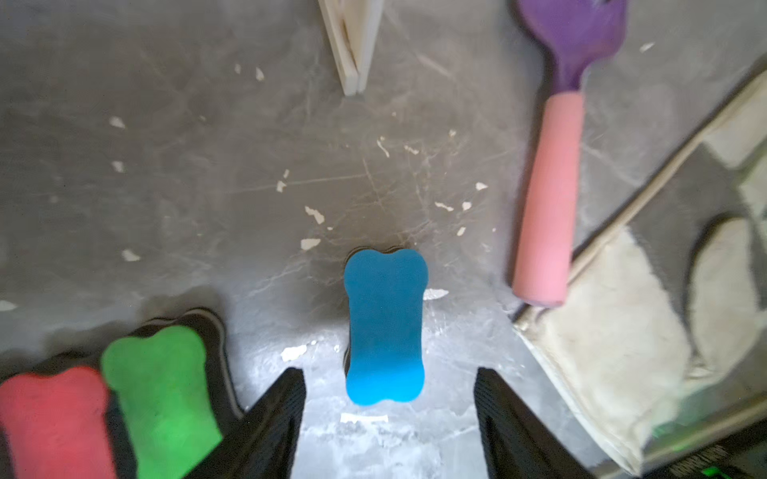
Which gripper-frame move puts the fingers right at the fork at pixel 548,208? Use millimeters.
85 mm right / 35 mm up / 68 mm forward

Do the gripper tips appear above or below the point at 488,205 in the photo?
below

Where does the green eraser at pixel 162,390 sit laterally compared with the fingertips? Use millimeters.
96 mm left

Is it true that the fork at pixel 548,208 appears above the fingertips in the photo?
yes

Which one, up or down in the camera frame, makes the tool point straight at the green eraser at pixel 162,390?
down

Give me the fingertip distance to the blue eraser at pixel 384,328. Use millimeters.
32 mm

